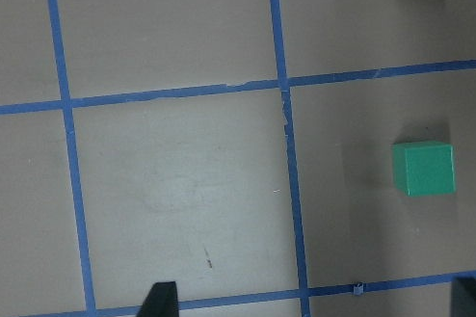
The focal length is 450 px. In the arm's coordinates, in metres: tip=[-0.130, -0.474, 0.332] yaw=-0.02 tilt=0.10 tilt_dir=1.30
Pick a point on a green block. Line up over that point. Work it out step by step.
Green block: at (424, 171)
Where the gripper would land: (282, 176)
Error right in the picture: about 0.141 m
Error up in the picture: about 0.009 m
Picture right, in the arm's axes = (cos(yaw), sin(yaw)) = (cos(-0.02), sin(-0.02)) = (1.000, -0.020)
Picture up, in the arm's axes = (-sin(yaw), cos(yaw)) = (0.020, 1.000)
Move = error right * picture right + error up * picture up = 0.141 * (1.000, -0.020) + 0.009 * (0.020, 1.000) = (0.141, 0.006) m
New position = tip + move = (-0.130, -0.474) + (0.141, 0.006) = (0.011, -0.468) m
Distance to move = sqrt(0.141^2 + 0.006^2) = 0.141 m
Lined up before moving (within 0.02 m)? 0.141 >= 0.02, so no
